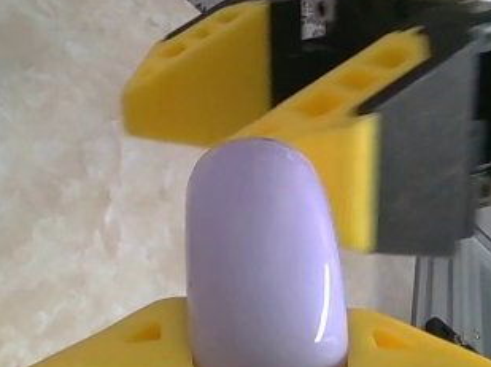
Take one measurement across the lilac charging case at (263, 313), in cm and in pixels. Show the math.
True span ≈ 1.9 cm
Opposite edges: (187, 317), (346, 310)
Apparent span = √((346 − 187)² + (317 − 310)²) = 159 px
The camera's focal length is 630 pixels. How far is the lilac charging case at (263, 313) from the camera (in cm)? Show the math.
Depth = focal length × true span ÷ apparent span = 630 × 1.9 ÷ 159 = 7.5 cm
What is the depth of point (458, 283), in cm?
66.2
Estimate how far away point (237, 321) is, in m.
0.071
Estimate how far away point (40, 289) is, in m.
0.353
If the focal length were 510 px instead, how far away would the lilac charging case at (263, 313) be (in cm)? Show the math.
Depth = focal length × true span ÷ apparent span = 510 × 1.9 ÷ 159 = 6.1 cm
